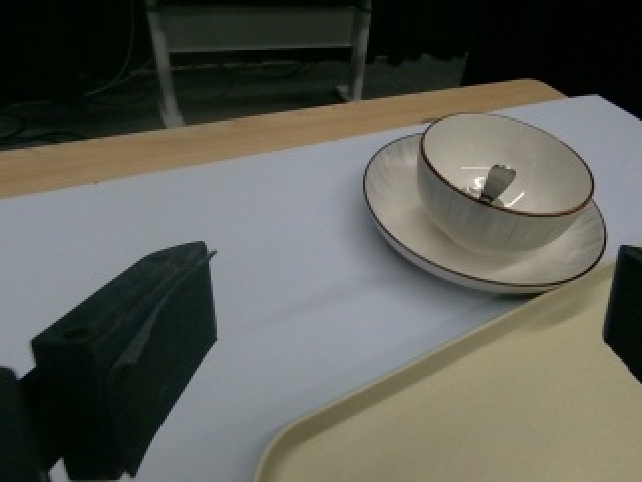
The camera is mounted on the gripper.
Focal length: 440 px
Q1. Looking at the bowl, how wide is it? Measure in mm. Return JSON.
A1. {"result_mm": 115}

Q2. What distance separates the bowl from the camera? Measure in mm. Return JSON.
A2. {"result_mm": 323}

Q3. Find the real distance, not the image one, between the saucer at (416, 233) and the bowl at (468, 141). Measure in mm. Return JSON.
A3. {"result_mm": 79}

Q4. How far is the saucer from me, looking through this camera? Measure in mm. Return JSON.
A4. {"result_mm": 324}

